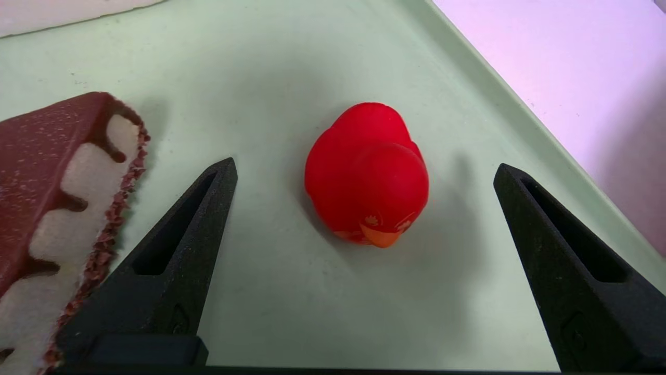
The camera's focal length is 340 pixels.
Pick the farther one: the surface at 60,44 or the surface at 96,233.
(A) the surface at 60,44
(B) the surface at 96,233
Answer:
A
Pick the farther one: the surface at 184,74 or the surface at 639,267.
(A) the surface at 639,267
(B) the surface at 184,74
Answer:
A
Pick the farther one: the surface at 428,138 or the surface at 352,265.
(A) the surface at 352,265
(B) the surface at 428,138
Answer:
B
